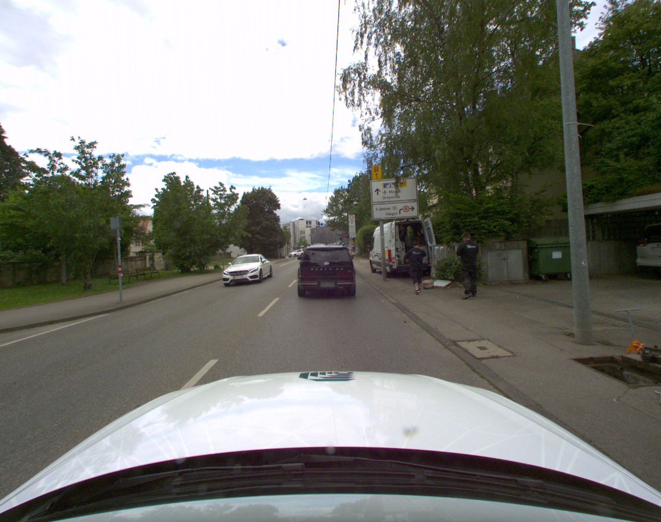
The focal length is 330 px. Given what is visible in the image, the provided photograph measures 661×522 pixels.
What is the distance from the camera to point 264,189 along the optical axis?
52377mm

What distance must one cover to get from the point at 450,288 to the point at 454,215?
2.75m

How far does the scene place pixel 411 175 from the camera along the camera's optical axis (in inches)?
651

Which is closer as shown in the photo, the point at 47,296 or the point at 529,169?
the point at 47,296

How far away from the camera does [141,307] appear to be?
35.5 feet

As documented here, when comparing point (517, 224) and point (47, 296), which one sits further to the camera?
point (47, 296)

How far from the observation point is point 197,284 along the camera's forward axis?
16.8m

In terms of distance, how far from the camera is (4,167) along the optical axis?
36.8m

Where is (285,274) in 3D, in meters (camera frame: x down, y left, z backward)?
(0.81, 2.79, -20.40)

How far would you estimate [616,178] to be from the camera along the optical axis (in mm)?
10363

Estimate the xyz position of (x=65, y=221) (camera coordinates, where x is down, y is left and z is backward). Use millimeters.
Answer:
(-1690, 11247, -13703)

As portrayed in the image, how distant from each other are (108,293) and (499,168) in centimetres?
1636

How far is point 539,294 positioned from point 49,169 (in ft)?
56.5

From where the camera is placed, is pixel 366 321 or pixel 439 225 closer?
pixel 366 321

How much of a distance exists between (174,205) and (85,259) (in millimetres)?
9198

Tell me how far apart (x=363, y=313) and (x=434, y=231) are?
24.6 ft

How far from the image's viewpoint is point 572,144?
473cm

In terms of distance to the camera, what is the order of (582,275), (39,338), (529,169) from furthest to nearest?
1. (529,169)
2. (39,338)
3. (582,275)

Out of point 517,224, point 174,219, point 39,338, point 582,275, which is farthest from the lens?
point 174,219

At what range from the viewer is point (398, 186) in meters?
14.5

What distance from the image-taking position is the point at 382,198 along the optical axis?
14608 mm

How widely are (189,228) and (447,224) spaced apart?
59.9 feet

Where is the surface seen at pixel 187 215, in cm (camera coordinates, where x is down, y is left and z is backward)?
(-334, 1058, -2408)
